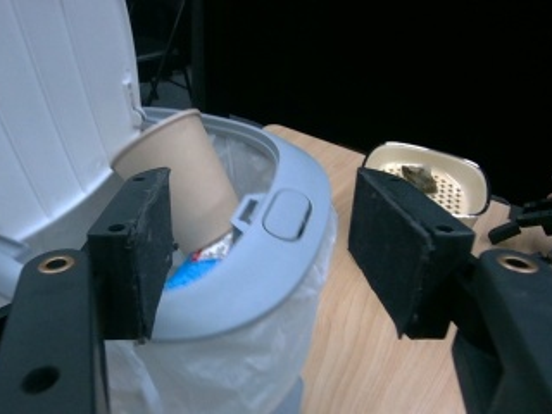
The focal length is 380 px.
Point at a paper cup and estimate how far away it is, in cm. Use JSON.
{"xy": [181, 185], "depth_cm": 24.4}
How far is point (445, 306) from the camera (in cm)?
8.0
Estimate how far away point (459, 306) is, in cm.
7.6
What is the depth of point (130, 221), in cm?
8.1
